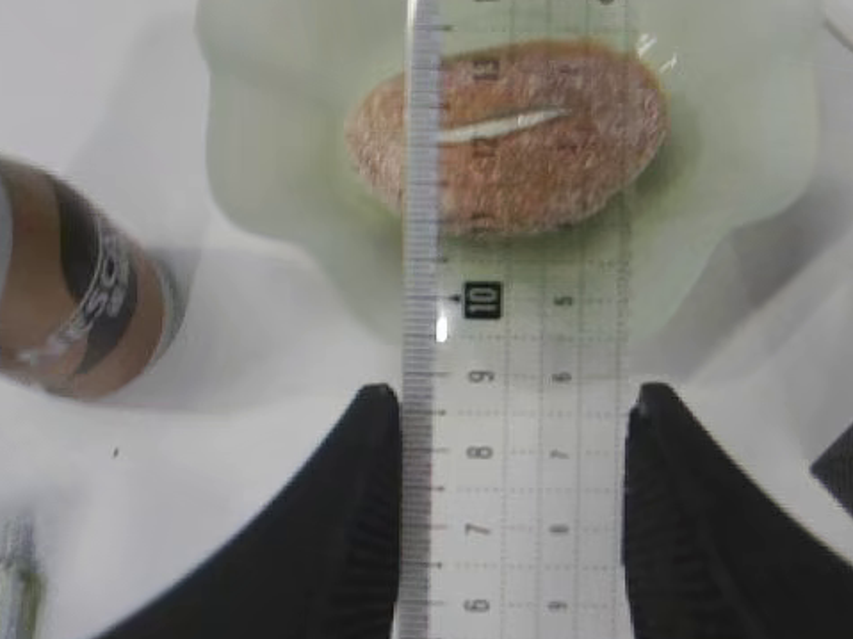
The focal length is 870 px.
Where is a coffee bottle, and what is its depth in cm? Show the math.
Position in the image: (57, 305)
Edge pixels: (11, 376), (76, 191)
Size in pixels = √((76 - 11)² + (376 - 191)²) = 196 px
Physical size ≈ 5.8 cm
Distance = focal length · physical size / size in pixels = 870 · 5.8 / 196 = 25.7 cm
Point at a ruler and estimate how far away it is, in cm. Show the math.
Position in the image: (517, 323)
Edge pixels: (406, 275), (627, 277)
Size in pixels = √((627 - 406)² + (277 - 275)²) = 221 px
Physical size ≈ 2.9 cm
Distance = focal length · physical size / size in pixels = 870 · 2.9 / 221 = 11.4 cm
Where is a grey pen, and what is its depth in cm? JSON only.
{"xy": [13, 572], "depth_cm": 28.9}
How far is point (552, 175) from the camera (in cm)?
11.5
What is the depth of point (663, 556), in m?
0.09
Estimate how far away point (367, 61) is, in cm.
35.3
